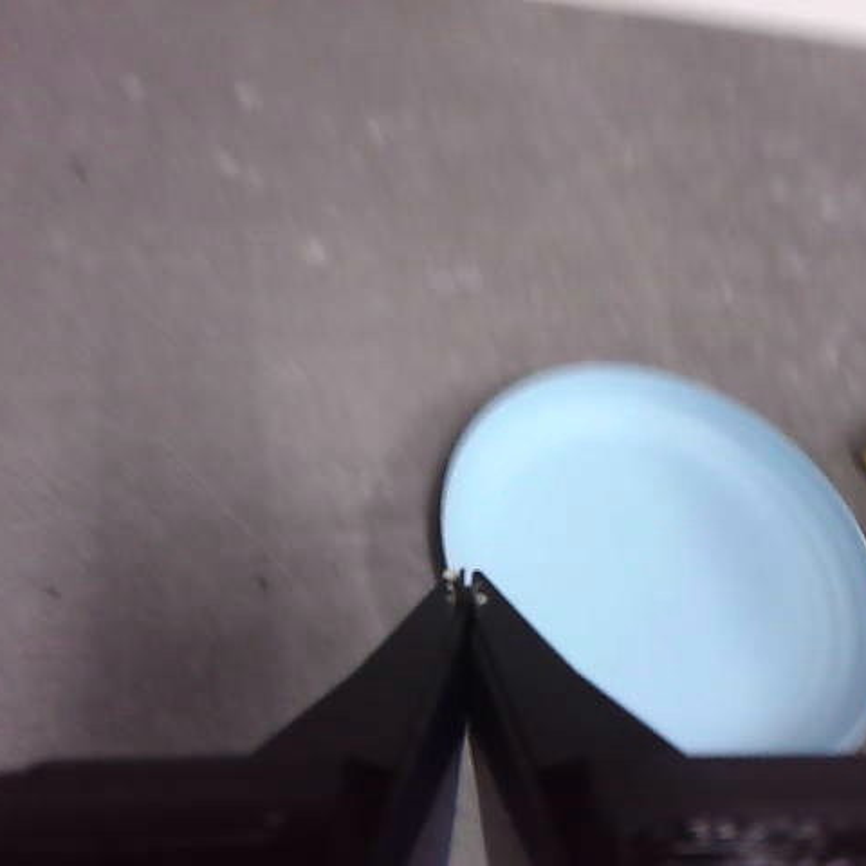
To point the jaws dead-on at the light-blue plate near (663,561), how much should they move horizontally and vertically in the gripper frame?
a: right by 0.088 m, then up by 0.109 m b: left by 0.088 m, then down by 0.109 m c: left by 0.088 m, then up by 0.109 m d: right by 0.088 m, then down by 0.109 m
d
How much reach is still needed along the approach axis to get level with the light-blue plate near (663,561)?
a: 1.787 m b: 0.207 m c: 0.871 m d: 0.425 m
b
